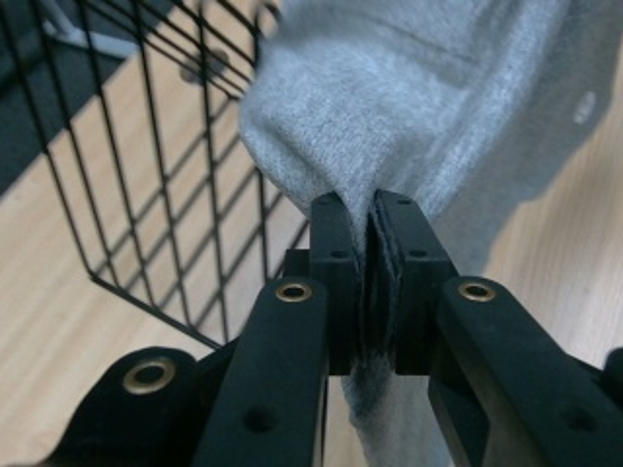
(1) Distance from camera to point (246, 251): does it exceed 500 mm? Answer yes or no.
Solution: no
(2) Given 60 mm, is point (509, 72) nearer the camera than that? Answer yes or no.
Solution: no
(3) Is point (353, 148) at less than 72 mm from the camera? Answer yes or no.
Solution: no
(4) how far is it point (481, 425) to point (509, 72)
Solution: 110 mm
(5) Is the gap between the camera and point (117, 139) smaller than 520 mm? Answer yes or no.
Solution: yes
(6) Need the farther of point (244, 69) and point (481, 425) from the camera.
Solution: point (244, 69)
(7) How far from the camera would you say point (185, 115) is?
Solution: 380 mm
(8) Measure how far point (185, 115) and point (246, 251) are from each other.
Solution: 155 mm
